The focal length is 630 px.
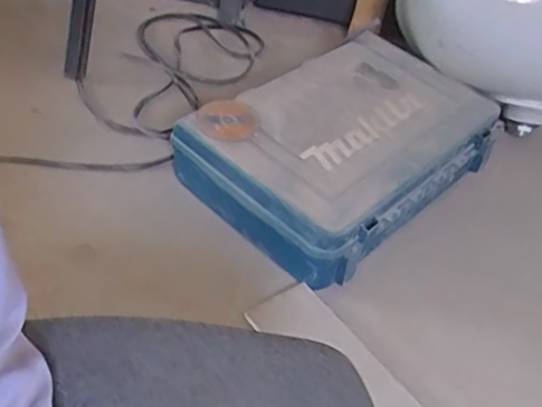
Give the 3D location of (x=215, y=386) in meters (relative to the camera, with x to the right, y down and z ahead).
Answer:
(-0.035, 0.114, 0.391)

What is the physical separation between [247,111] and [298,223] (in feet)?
0.68

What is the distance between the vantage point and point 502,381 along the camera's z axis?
28.87 inches

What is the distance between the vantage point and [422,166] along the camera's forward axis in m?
0.84

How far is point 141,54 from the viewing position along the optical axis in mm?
1119

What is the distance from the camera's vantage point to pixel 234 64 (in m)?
1.15

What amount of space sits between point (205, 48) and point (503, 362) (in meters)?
0.76

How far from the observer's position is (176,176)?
91.7cm

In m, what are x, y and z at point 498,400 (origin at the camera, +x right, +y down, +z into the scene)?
(0.262, 0.226, 0.719)

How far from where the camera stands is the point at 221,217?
879 mm

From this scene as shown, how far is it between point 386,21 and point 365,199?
0.46 metres

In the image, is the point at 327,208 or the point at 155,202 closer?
the point at 327,208

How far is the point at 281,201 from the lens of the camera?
0.77 m

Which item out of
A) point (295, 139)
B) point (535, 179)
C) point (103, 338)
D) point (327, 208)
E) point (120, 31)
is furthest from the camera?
point (120, 31)

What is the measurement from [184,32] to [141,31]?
8.9cm

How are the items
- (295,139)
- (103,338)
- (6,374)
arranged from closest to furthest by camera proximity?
1. (6,374)
2. (103,338)
3. (295,139)

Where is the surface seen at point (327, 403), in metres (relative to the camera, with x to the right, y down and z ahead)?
(0.036, 0.126, 0.395)

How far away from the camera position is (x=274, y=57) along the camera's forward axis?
1.11 m

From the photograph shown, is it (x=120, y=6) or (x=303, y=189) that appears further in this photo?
(x=120, y=6)

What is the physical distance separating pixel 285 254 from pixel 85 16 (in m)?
0.52

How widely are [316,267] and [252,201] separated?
117mm

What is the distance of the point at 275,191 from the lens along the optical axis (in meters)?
0.78
